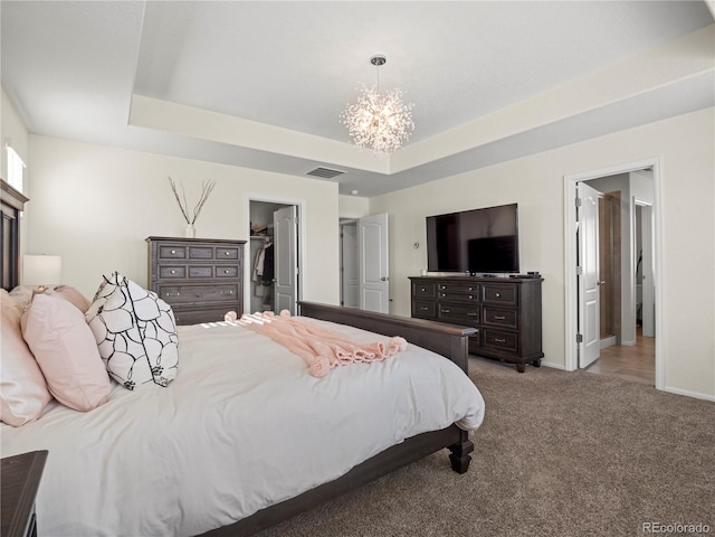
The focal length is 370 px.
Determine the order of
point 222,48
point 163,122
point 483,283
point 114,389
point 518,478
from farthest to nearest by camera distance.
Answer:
point 483,283 > point 163,122 > point 222,48 > point 518,478 > point 114,389

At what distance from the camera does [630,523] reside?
164 cm

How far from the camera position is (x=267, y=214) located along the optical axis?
6508 mm

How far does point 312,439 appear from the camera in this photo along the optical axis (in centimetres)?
147

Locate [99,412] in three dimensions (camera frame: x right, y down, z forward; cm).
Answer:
(-88, 49, 128)

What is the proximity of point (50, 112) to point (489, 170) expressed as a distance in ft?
14.7

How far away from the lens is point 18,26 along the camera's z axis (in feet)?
6.42

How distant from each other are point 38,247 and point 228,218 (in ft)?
6.02

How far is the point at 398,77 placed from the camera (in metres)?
3.11

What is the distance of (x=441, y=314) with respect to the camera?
4.73 m

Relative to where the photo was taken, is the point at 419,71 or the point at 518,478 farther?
the point at 419,71

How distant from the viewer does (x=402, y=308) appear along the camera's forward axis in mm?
6035

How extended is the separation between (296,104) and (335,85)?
1.77 ft

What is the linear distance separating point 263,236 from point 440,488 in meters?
4.71

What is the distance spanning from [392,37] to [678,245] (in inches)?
117

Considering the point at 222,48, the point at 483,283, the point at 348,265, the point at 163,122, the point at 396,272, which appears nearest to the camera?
the point at 222,48

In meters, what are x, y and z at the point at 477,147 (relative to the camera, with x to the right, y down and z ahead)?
(1.28, -1.29, 3.98)

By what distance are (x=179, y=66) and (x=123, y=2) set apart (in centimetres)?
114

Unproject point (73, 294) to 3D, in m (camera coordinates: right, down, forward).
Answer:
(-1.67, 0.15, 2.20)

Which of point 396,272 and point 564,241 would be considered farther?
point 396,272

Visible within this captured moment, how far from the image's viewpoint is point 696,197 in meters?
3.15

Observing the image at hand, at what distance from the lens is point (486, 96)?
3453 mm

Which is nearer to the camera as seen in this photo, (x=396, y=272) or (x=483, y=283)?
(x=483, y=283)
